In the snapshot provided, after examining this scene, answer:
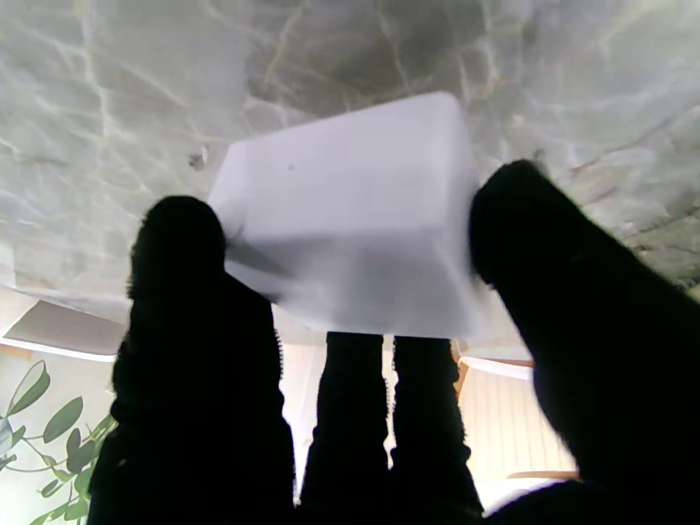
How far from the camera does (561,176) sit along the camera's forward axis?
12.5 centimetres

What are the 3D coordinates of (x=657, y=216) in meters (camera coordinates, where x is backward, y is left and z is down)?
(-0.142, -0.108, -0.016)

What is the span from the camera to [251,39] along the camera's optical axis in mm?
86

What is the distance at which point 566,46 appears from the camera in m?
0.082

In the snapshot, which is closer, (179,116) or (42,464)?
(179,116)

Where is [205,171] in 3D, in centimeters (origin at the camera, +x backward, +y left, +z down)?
(-14.0, 5.1, -3.2)

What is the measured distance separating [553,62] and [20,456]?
0.636m

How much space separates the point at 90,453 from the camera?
0.465 m

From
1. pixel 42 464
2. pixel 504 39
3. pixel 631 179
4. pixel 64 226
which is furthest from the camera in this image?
pixel 42 464

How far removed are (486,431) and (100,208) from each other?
423 mm

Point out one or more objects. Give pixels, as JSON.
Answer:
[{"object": "tray", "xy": [349, 219]}]

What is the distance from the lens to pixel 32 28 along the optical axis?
0.289 feet

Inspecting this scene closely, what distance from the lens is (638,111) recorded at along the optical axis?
97 millimetres

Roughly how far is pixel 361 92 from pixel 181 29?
4.3 cm

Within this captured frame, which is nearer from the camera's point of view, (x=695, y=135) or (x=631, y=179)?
(x=695, y=135)

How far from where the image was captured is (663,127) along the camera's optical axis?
0.101 m

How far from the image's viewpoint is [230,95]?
0.103 metres
